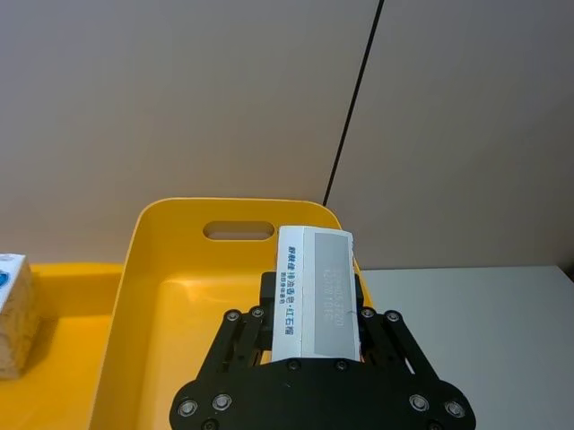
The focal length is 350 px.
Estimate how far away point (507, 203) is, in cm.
44.3
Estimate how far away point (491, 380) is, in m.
0.400
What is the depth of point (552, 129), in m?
0.372
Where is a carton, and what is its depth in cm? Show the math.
Location: (314, 260)
Edges: (274, 293), (355, 293)
Span in pixels = 355 − 274 = 81 px
Actual span ≈ 3.3 cm
Distance from the camera = focal length × actual span / span in pixels = 350 × 3.3 / 81 = 14.3 cm
